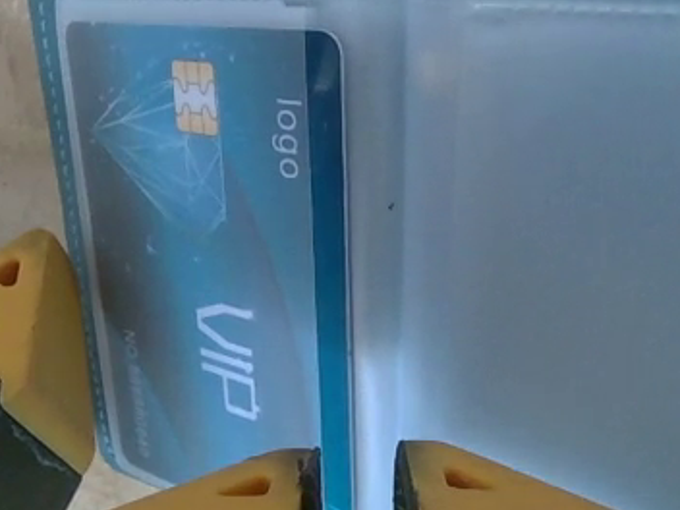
<question>depth of pixel <109, 429>
1) 16.0 cm
2) 62.3 cm
3) 39.6 cm
4) 25.2 cm</question>
<answer>1</answer>
<question>Please compute the straight-line distance between pixel <661, 387> and pixel <190, 37>.
1) 13.7 cm
2) 8.0 cm</question>
<answer>2</answer>
<question>Let me check the distance from pixel <648, 424> to pixel <568, 441>.</question>
<answer>1.2 cm</answer>
<question>How far does the camera sit from pixel <648, 424>?
1) 5.1 cm
2) 33.6 cm
3) 9.6 cm
4) 18.0 cm</question>
<answer>3</answer>
<question>Pixel <661, 387> or pixel <333, 340>, which one's closer?
1) pixel <661, 387>
2) pixel <333, 340></question>
<answer>1</answer>
